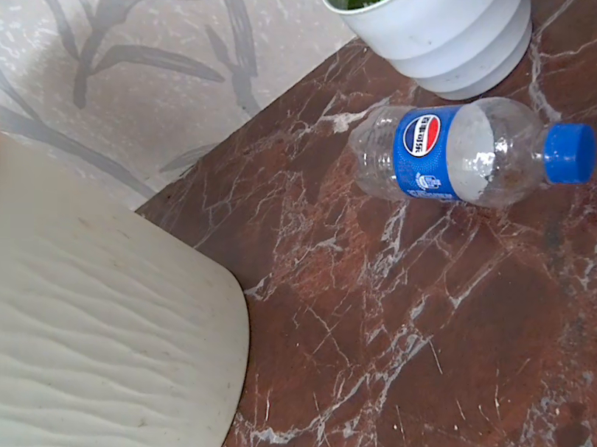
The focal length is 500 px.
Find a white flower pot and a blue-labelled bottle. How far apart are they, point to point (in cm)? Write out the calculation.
White flower pot: pixel (449, 29), depth ≈ 30.9 cm
Blue-labelled bottle: pixel (478, 155), depth ≈ 28.6 cm
Offset in the image plane ≈ 7.7 cm
Depth offset = 30.9 - 28.6 = 2.3 cm
Straight-line distance = √(offset in the image plane² + depth offset²) = √(7.7² + 2.3²) = 8.0 cm
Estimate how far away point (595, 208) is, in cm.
28.2
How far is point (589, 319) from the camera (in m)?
0.26
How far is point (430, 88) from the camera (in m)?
0.38
